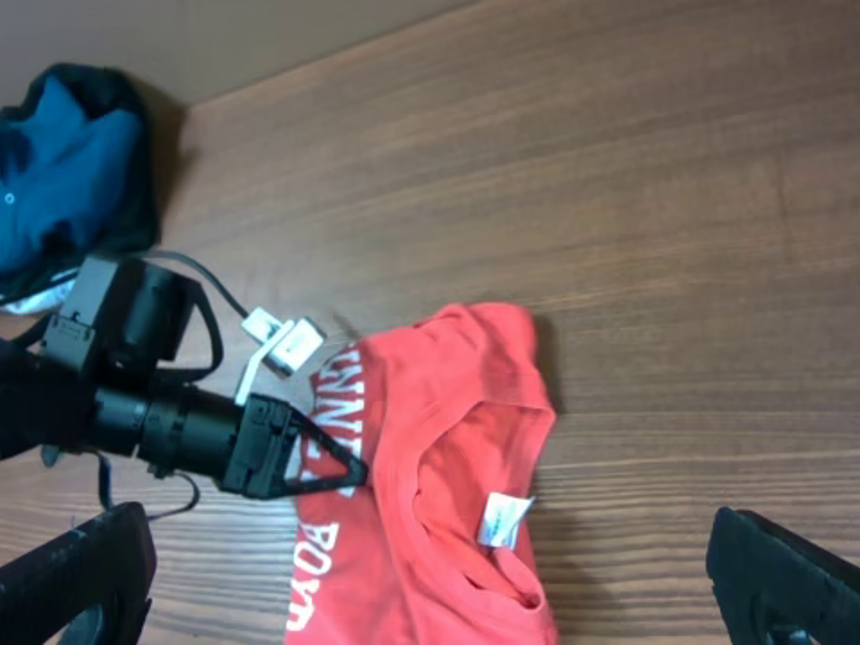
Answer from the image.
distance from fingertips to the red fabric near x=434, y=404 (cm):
32.6
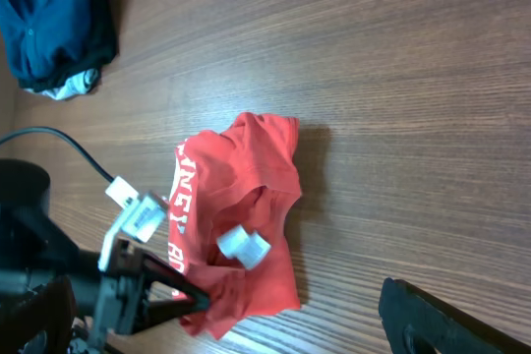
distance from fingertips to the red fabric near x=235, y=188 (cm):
23.9
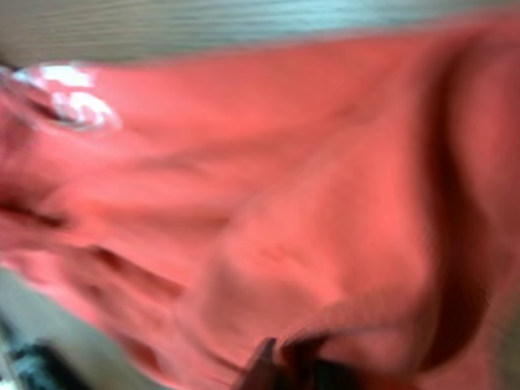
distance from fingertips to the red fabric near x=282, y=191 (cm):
7.0
